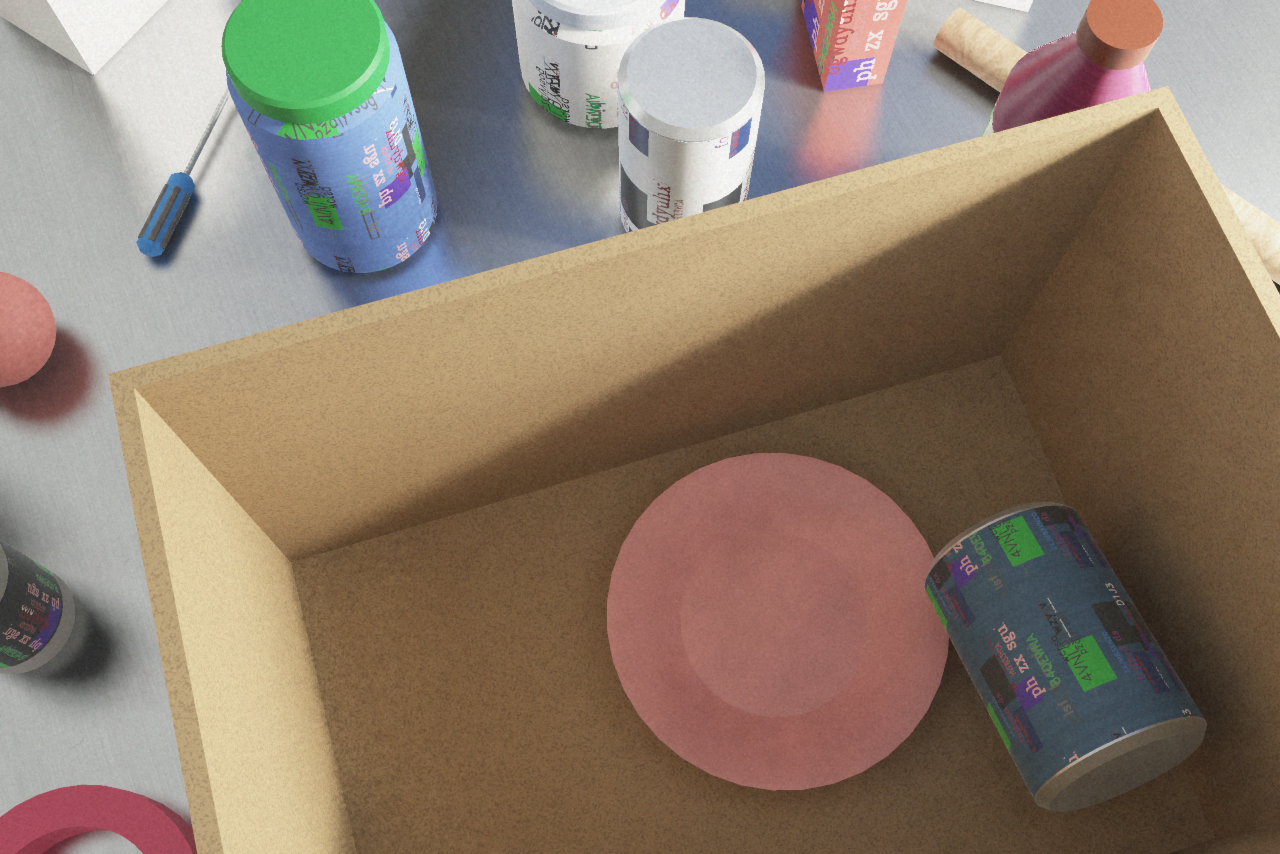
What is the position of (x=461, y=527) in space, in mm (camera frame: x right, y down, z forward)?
(-86, 48, 646)

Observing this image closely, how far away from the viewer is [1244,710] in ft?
1.77

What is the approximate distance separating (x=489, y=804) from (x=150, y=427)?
9.80 inches

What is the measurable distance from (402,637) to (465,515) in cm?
6.5

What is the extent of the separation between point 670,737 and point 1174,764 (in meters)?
0.21

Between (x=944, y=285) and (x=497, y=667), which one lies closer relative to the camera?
(x=944, y=285)

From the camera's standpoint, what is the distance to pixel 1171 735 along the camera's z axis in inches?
20.09

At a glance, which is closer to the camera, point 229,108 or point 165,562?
point 165,562

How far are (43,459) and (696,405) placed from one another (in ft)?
1.06

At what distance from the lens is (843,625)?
62.6cm

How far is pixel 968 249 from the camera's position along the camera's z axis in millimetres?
543

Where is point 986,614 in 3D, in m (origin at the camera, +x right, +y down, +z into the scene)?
(0.142, 0.077, 0.550)

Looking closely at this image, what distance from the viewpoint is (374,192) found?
2.057 feet

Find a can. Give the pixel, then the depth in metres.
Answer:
(1061,657), 0.527 metres

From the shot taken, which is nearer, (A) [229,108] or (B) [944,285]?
(B) [944,285]

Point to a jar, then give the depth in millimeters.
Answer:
(333,127), 575 millimeters

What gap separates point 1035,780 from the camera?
0.53 meters

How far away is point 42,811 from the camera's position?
1.894ft

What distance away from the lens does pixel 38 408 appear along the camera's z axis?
0.67 meters
